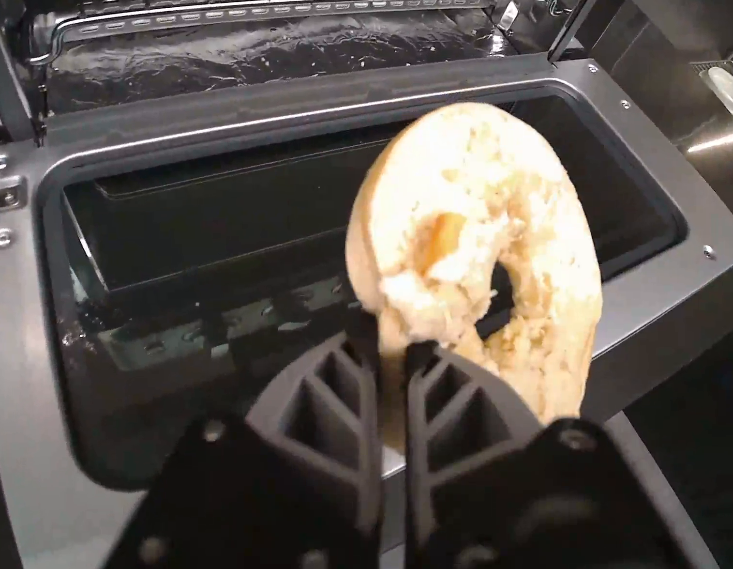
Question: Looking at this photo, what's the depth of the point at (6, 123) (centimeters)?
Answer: about 18.4 cm

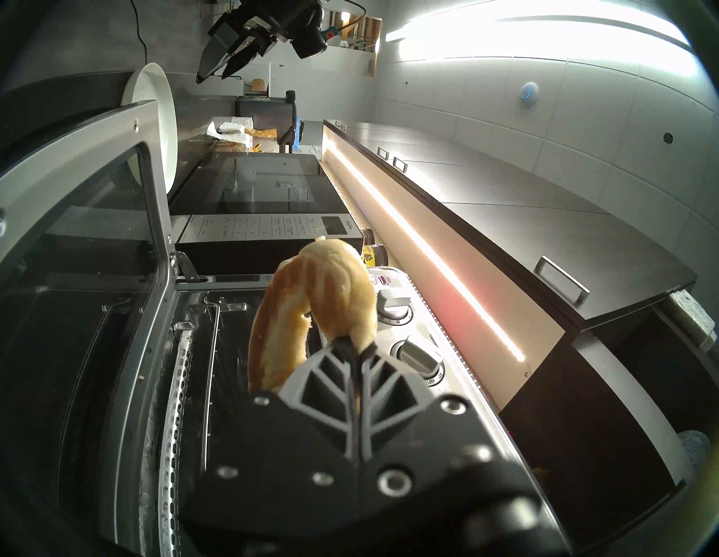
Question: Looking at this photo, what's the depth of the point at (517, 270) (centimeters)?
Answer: about 50.1 cm

